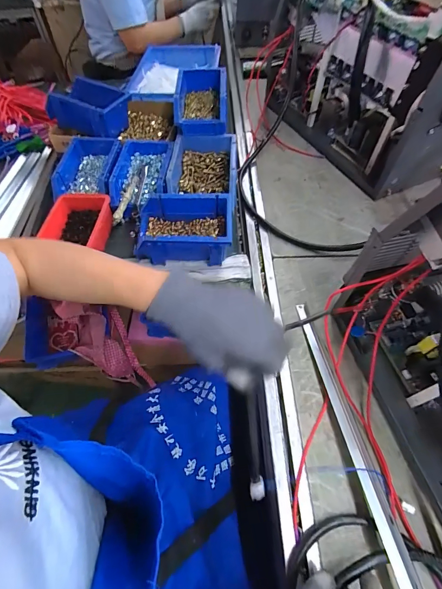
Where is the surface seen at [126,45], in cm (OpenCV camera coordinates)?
(-33.6, -88.0, 105.5)

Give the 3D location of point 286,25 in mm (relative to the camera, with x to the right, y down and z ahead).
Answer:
(150, -631, 722)

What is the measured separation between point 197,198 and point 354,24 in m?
0.458

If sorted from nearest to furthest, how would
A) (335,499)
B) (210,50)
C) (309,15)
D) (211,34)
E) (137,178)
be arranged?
1. (335,499)
2. (137,178)
3. (309,15)
4. (210,50)
5. (211,34)

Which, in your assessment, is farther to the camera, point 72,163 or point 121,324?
point 121,324

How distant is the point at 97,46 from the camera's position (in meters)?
1.119

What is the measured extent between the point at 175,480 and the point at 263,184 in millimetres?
591

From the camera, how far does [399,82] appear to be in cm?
56.3

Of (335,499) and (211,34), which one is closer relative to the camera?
(335,499)

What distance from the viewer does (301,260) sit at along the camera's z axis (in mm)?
575

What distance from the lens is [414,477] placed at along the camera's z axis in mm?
398

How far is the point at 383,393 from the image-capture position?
0.443 meters

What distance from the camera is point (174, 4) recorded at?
1.277 meters

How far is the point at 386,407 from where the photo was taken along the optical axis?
43.7 cm

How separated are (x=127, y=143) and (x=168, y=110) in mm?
186

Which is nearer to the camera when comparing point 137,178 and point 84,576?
point 84,576

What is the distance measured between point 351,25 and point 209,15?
0.757m

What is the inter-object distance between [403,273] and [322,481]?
27.4 cm

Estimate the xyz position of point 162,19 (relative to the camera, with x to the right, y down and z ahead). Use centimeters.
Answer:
(-22.2, -103.5, 112.8)

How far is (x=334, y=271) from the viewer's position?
556mm

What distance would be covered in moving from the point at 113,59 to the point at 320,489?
1453 millimetres

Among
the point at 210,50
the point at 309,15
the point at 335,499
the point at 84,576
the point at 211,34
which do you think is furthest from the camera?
the point at 211,34

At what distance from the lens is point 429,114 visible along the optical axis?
1.706 feet
